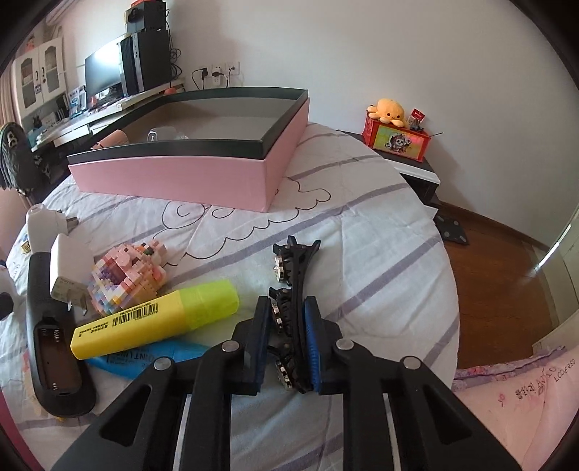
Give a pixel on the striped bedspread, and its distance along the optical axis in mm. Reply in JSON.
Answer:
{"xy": [380, 232], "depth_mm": 162}

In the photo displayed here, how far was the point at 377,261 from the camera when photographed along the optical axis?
0.144 metres

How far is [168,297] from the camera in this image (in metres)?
0.104

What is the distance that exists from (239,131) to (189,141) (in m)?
0.169

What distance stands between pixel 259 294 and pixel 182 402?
7.5cm

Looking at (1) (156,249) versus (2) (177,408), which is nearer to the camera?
(2) (177,408)

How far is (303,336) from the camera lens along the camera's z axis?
0.328ft

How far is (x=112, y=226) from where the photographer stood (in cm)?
16.1

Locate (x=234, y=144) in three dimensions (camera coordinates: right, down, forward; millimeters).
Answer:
(-34, -71, 138)

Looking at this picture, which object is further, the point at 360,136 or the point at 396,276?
the point at 360,136

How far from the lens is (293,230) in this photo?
0.528ft

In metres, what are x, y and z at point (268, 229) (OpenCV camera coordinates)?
(-0.012, -0.014, 0.162)

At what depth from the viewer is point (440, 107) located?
33.82 inches

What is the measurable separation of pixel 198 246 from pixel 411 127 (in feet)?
4.044

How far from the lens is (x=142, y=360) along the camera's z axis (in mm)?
85

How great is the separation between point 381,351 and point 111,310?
0.153 meters

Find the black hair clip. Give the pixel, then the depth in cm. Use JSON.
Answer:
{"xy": [295, 268], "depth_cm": 12.9}

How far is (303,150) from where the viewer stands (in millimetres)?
245

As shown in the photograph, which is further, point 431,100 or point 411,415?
point 431,100
